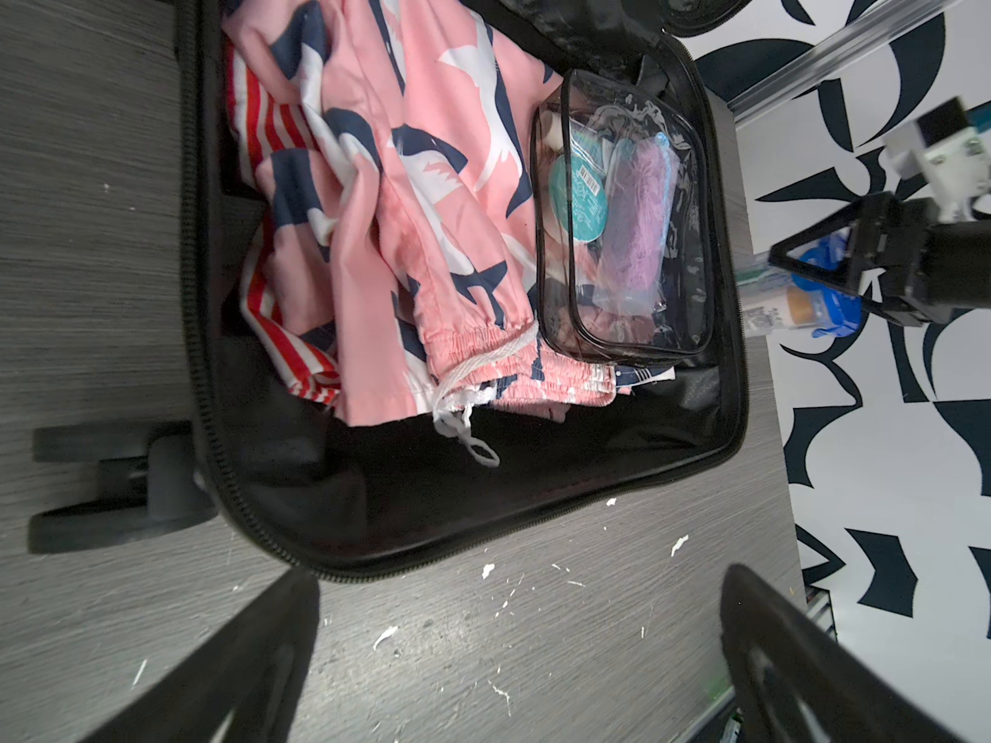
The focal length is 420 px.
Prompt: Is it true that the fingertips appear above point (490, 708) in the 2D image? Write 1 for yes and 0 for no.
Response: 1.

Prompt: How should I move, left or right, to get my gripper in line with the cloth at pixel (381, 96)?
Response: Left.

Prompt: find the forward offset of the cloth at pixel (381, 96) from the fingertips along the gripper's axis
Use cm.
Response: 14.8 centimetres along the approach axis.

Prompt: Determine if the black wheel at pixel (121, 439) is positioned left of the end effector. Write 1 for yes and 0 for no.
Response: 1

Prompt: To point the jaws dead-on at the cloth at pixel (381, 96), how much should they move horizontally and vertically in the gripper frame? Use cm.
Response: It's 5.3 centimetres to the left and 10.2 centimetres up.

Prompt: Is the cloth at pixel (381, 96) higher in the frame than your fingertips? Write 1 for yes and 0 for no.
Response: 1.

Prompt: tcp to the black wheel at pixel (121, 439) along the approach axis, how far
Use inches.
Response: Roughly 2.5 inches ahead of the tips.

